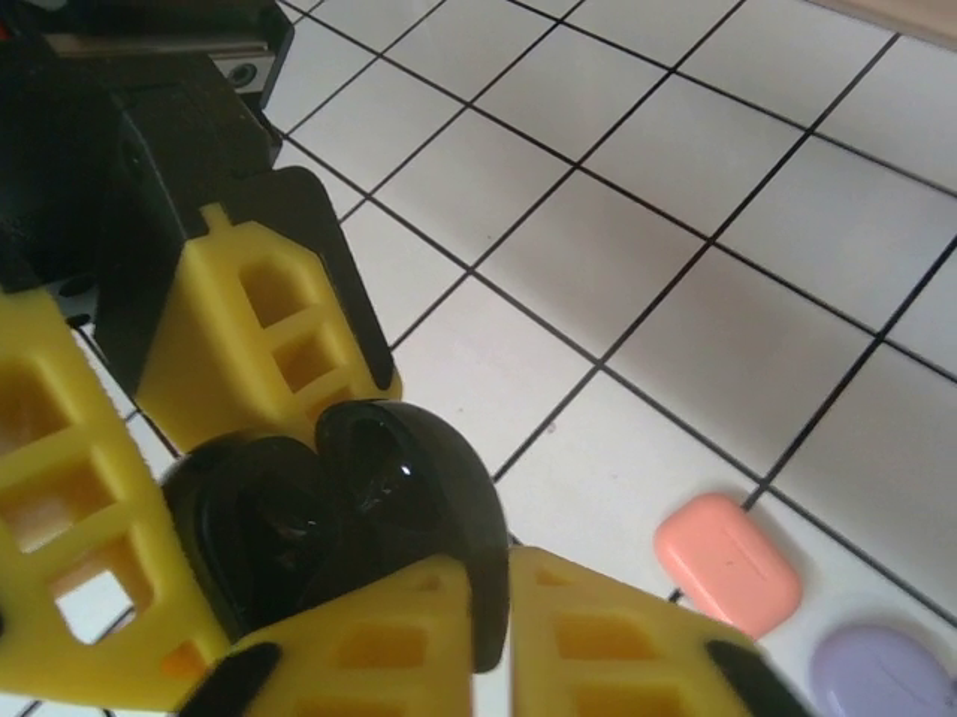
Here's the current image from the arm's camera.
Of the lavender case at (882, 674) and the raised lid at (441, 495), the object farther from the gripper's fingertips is the lavender case.
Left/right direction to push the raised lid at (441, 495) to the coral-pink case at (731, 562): right.
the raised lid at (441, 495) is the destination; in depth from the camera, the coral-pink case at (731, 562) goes closer
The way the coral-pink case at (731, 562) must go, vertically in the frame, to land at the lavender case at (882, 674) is down.
